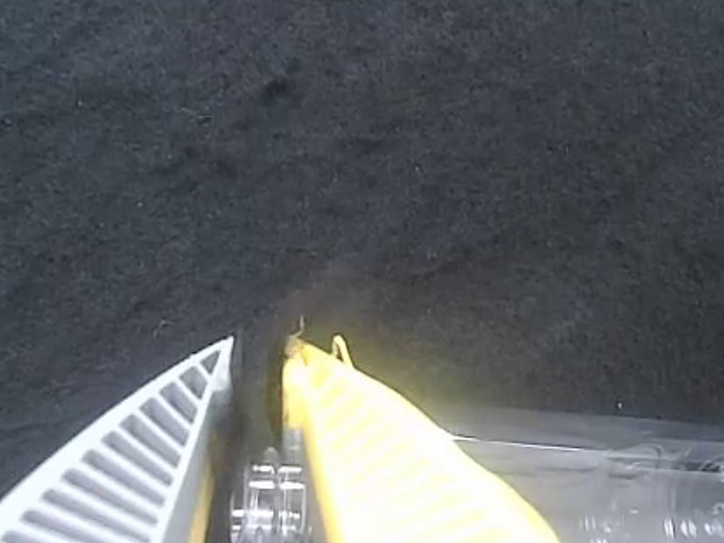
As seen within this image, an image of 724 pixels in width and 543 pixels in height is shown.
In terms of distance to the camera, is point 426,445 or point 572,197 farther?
point 572,197

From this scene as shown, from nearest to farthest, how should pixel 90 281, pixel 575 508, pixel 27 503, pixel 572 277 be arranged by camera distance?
pixel 27 503
pixel 575 508
pixel 90 281
pixel 572 277

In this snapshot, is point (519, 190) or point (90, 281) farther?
point (519, 190)

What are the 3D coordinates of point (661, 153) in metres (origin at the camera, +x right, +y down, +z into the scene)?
(0.087, -0.035, 0.236)

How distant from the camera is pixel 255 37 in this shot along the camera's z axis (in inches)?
8.28

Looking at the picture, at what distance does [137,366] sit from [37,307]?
0.025 metres

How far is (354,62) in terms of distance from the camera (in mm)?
217

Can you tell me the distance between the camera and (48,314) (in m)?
0.168

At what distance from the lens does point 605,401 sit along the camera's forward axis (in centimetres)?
20.0

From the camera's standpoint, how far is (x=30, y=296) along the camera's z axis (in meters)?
0.168

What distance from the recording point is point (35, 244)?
173 mm

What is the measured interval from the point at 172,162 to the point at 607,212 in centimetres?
11.8

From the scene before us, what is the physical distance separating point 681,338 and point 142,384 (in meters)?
0.137

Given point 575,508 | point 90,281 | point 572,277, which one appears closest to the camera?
point 575,508

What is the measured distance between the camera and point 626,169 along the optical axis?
23.0 centimetres

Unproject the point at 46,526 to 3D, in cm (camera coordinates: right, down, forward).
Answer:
(-3.6, 2.9, 9.1)

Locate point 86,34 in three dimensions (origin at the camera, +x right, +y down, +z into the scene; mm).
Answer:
(-69, -59, 196)

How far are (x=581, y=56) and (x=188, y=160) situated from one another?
125 mm

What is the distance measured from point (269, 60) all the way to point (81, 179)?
0.196ft

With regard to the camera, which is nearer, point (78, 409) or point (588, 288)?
point (78, 409)

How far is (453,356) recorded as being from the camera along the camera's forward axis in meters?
0.192

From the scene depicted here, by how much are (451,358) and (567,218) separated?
0.055 m

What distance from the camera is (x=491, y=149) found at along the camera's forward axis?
0.219 metres
